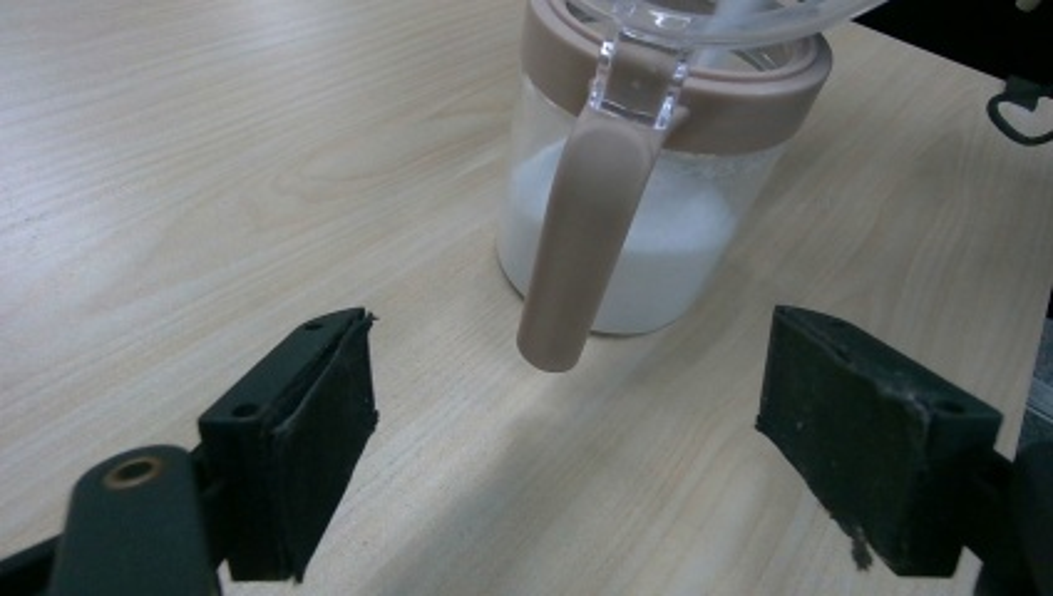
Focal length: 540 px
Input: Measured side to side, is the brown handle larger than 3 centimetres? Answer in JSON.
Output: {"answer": false}
